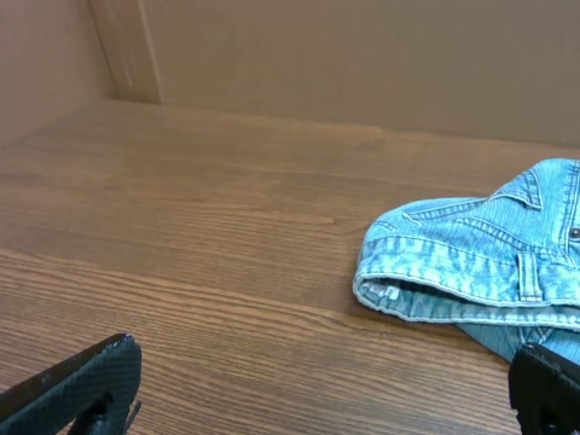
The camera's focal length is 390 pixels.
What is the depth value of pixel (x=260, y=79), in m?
0.619 metres
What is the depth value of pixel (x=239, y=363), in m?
0.277 metres
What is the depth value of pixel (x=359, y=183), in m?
0.465 metres
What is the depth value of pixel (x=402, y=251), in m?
0.271 metres
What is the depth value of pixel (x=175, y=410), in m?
0.253 metres
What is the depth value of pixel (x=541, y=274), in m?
0.249 metres
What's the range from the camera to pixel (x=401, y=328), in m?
0.292 metres
